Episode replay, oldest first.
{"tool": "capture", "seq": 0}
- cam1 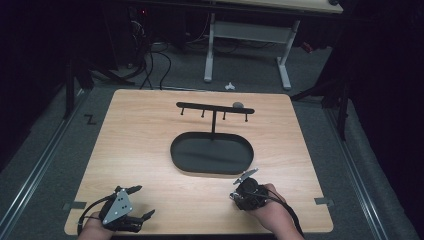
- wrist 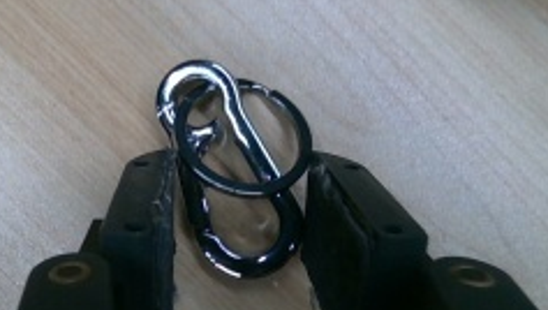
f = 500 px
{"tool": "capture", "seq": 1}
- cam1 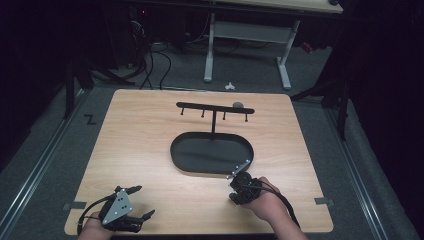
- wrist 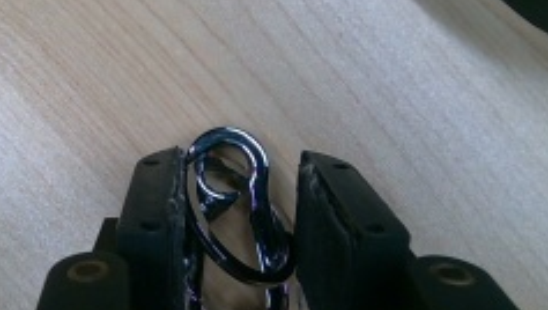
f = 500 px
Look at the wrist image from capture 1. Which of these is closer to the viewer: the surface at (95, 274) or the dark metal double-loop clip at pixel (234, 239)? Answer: the surface at (95, 274)
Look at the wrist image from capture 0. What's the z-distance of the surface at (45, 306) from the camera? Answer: about 59 mm
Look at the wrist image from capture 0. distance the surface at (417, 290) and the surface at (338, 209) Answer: about 17 mm
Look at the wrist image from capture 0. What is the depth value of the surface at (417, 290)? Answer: about 75 mm
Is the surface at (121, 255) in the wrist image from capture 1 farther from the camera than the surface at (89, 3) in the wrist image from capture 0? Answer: no
